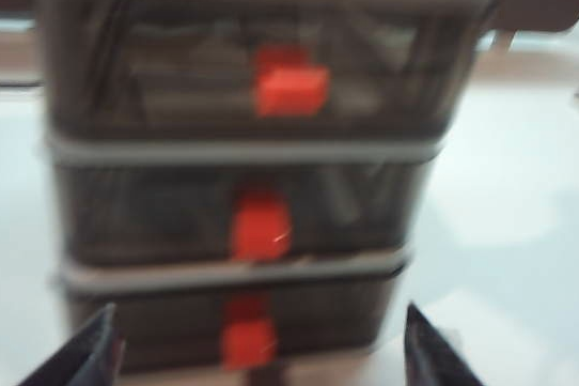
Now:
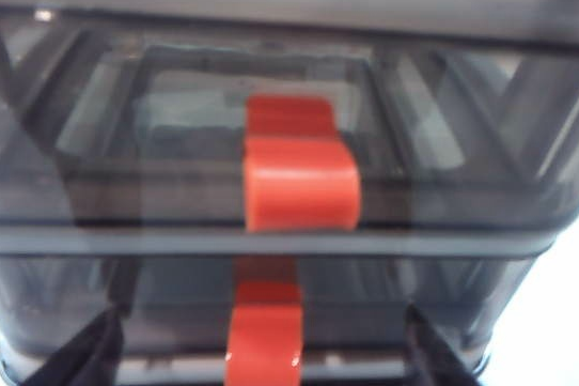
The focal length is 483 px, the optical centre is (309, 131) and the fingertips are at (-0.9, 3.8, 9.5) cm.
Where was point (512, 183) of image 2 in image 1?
[411, 113]
